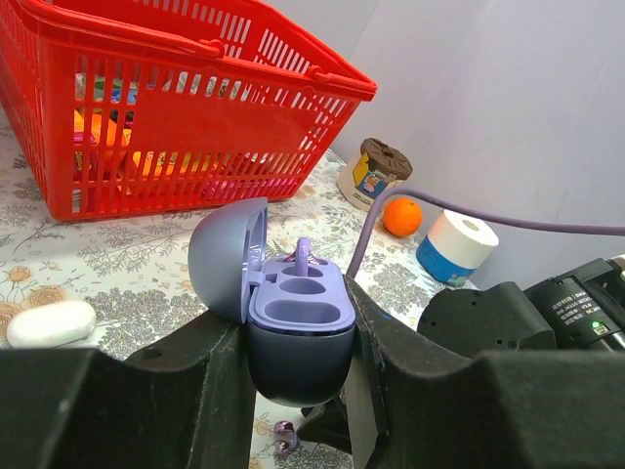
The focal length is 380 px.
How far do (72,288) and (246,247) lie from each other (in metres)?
0.37

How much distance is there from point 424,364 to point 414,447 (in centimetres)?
1.4

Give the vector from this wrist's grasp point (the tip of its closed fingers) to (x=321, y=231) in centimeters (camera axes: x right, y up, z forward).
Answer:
(3.1, 3.0, 52.1)

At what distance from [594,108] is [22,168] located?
2.828ft

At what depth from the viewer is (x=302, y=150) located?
0.59 metres

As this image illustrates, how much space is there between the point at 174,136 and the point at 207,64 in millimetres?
92

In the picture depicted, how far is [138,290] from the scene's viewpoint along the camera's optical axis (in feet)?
1.37

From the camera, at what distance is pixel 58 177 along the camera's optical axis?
384mm

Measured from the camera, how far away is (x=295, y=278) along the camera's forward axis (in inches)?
4.41

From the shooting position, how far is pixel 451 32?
76.9 cm

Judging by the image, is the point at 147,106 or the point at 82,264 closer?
the point at 147,106

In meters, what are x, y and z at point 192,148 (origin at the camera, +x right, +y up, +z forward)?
(-0.134, 0.107, 0.456)

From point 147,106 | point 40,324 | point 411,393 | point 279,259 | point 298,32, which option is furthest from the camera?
point 298,32

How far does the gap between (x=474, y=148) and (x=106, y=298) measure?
0.71m

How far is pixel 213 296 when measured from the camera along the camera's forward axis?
89 millimetres

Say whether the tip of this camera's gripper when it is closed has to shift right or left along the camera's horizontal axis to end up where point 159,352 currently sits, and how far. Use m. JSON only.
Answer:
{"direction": "left", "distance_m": 0.027}

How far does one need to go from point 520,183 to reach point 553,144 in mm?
86

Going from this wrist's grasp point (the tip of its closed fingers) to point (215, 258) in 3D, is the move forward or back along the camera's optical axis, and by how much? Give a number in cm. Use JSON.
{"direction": "back", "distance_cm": 6.3}

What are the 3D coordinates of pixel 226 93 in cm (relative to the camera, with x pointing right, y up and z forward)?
(-8.6, 15.9, 41.9)

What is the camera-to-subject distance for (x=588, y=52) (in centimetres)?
62.5

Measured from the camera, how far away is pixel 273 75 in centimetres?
42.9

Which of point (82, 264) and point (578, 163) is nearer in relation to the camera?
point (82, 264)

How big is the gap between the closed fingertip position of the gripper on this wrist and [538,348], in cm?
15.6

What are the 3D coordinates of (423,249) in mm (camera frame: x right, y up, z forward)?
(226, -22, 731)

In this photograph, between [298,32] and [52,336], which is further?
[298,32]

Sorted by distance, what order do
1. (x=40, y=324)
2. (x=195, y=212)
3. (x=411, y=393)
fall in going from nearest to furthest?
(x=411, y=393) < (x=40, y=324) < (x=195, y=212)

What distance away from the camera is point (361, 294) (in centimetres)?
12.4
